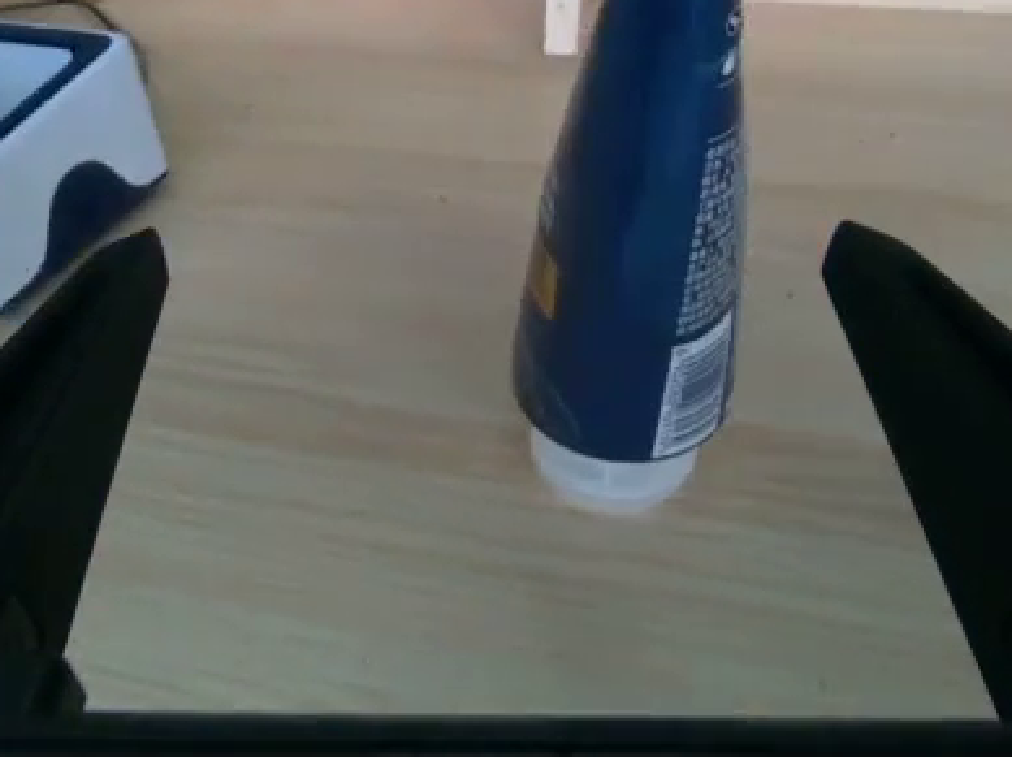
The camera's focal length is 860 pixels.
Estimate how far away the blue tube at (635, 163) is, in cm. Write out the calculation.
Physical size ~ 3.6 cm
Edges: (554, 156), (746, 174)
Apparent size = sqrt((746 - 554)**2 + (174 - 156)**2) = 193 px
Distance = focal length * physical size / apparent size = 860 * 3.6 / 193 = 16.0 cm
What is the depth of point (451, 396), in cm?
27.4
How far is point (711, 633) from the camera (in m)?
0.210
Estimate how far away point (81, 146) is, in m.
0.326
